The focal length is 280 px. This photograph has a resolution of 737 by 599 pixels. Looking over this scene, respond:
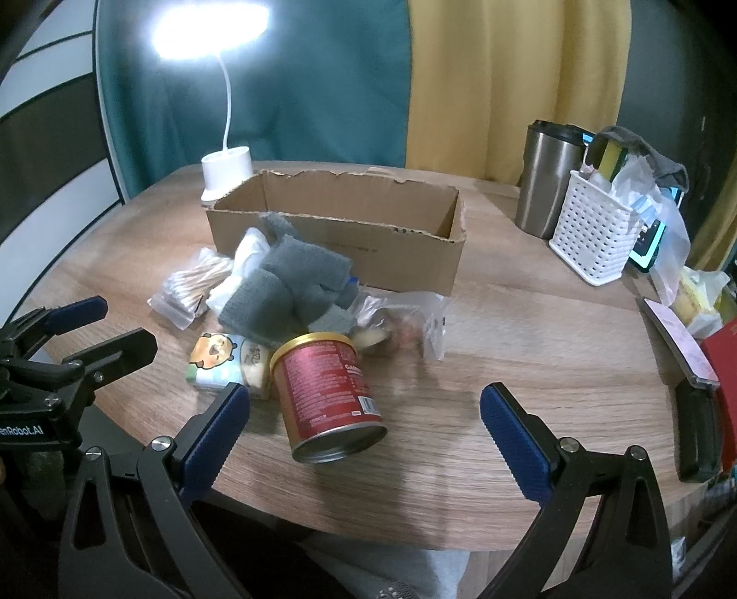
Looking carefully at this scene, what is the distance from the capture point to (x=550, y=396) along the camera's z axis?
18.3cm

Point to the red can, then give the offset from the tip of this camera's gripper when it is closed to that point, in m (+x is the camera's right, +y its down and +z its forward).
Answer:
(330,396), offset (-0.021, 0.012, 0.011)

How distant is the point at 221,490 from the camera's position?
0.135 m

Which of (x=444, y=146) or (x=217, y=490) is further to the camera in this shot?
(x=444, y=146)

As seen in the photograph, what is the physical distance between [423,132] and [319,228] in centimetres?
37.9

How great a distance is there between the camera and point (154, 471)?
0.157 ft

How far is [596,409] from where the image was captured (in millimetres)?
168

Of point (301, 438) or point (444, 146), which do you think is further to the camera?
point (444, 146)

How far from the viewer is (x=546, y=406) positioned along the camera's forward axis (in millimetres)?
177

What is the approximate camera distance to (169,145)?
1.732ft

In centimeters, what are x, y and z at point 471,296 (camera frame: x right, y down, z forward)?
(10.2, -0.6, 26.4)

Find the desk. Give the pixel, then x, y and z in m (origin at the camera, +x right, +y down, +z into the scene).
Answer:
[507,369], at (0.113, 0.054, 0.205)

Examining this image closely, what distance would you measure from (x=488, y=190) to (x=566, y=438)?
1.689 feet

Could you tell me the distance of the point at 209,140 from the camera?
528mm

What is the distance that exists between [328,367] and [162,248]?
33.6 cm

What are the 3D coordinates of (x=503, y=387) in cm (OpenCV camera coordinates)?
(5.3, 3.3, 9.7)

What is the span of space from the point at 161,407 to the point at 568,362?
1.143 feet

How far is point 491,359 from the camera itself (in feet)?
0.695

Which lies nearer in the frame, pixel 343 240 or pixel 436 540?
pixel 436 540
